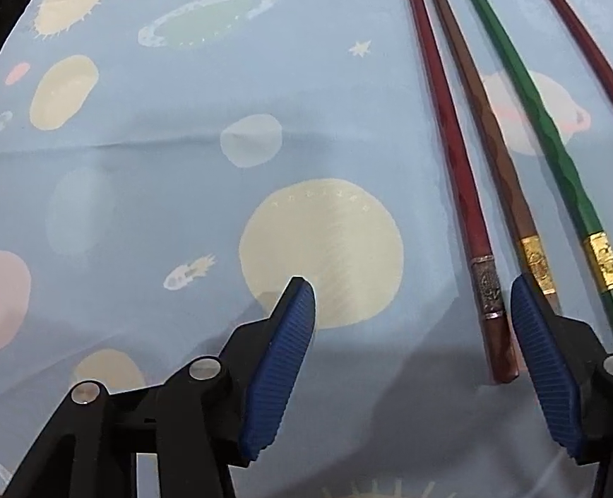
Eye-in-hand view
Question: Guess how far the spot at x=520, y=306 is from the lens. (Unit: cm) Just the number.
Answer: 10.4

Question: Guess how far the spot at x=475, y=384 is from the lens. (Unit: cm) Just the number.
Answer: 12.0

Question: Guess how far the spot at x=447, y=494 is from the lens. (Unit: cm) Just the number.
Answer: 11.1

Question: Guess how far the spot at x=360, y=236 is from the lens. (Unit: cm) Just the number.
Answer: 14.2

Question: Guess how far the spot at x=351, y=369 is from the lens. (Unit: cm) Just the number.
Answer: 12.9

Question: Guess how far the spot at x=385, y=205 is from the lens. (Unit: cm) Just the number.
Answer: 14.4

